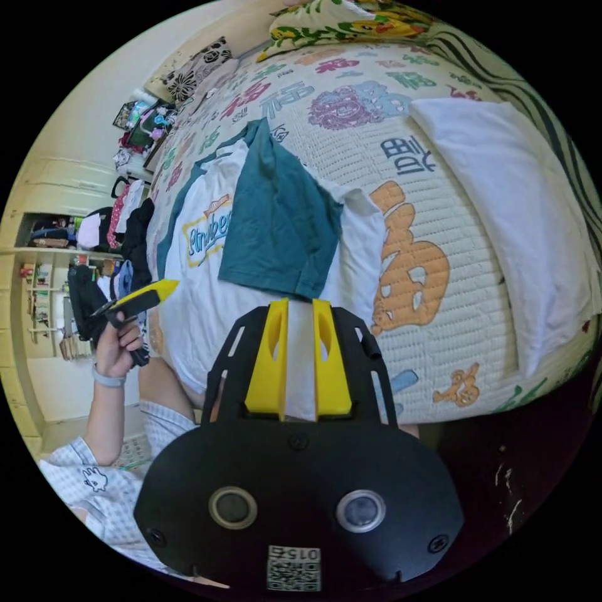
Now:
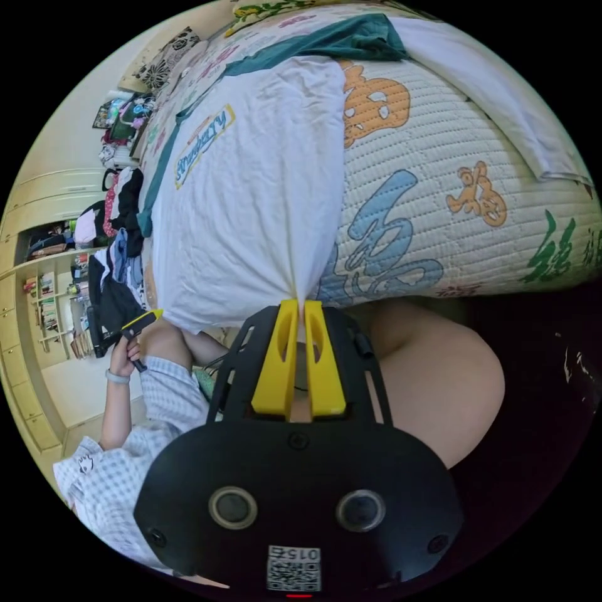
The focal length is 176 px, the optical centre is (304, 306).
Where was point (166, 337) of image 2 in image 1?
[169, 388]
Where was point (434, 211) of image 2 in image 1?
[421, 400]
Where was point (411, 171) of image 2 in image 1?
[416, 372]
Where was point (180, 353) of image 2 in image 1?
[184, 406]
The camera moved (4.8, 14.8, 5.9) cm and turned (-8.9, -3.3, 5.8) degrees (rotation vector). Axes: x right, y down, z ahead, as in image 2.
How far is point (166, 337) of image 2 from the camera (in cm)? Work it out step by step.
Same point in image 1: (169, 388)
Lens distortion: too large to triangulate
Depth ≈ 48.6 cm
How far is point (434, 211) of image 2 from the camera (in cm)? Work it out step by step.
Same point in image 1: (421, 400)
Lens distortion: too large to triangulate
Depth ≈ 11.0 cm
